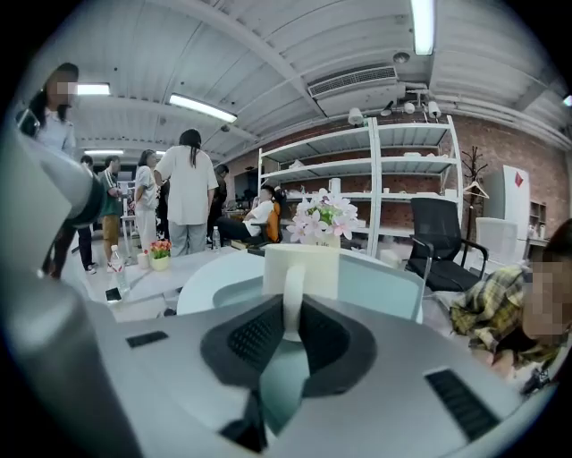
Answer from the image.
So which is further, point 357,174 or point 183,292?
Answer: Point 357,174 is more distant.
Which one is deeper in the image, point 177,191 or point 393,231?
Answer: It's point 393,231.
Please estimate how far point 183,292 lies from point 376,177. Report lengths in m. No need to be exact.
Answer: Somewhere around 1.8 metres.
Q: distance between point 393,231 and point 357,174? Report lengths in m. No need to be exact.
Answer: Roughly 1.2 metres.
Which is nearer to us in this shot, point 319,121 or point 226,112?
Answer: Point 226,112.
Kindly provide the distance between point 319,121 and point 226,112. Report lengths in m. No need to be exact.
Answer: About 1.8 metres apart.
